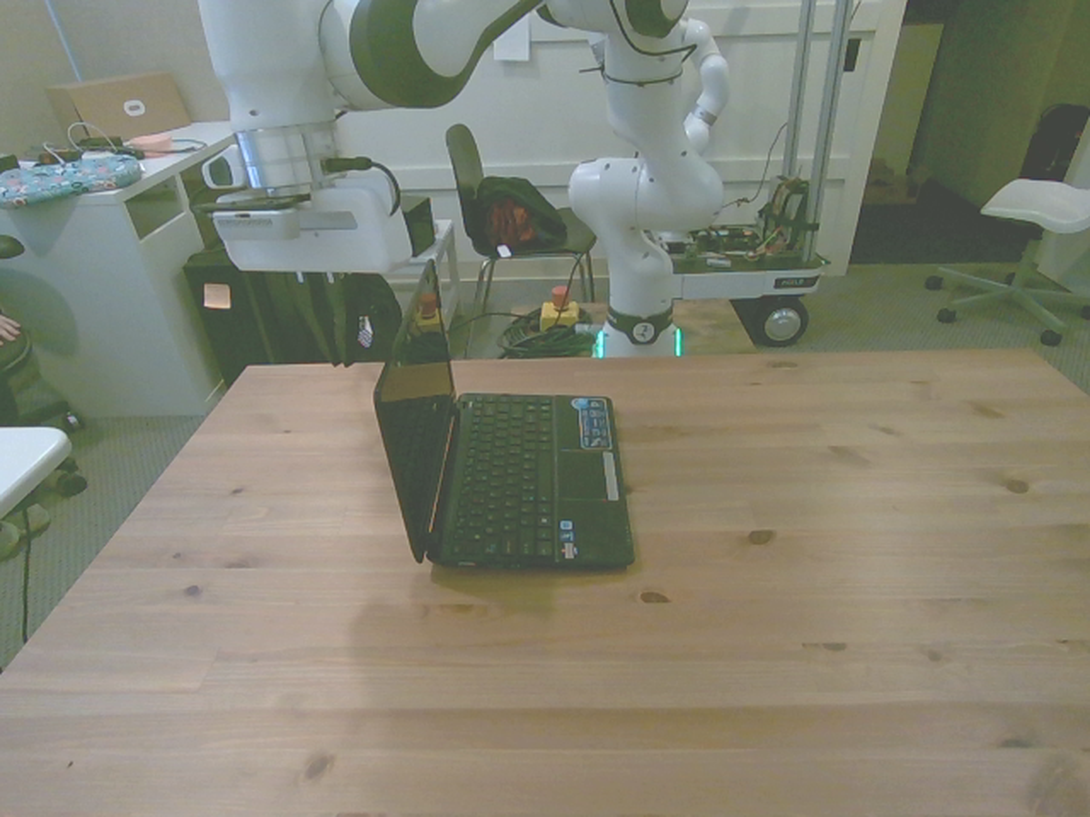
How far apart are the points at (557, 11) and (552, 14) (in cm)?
1.6
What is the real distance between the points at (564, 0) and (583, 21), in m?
0.032
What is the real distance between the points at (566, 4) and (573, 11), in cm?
1.1
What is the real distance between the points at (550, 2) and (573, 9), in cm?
3.6
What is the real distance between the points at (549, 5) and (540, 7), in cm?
1.7
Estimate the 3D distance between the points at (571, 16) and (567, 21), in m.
0.018
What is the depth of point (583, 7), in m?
0.812
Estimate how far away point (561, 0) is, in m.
0.826
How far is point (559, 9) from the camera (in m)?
0.840
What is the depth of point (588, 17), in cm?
82.3
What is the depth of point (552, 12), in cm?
85.2
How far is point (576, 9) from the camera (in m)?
0.820
